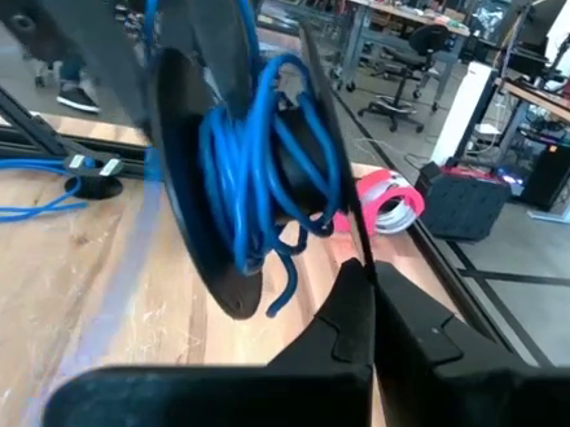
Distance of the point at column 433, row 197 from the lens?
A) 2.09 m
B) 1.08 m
A
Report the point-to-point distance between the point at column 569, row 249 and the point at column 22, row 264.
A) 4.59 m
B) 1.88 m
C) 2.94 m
C
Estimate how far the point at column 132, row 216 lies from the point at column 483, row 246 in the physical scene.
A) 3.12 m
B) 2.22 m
B
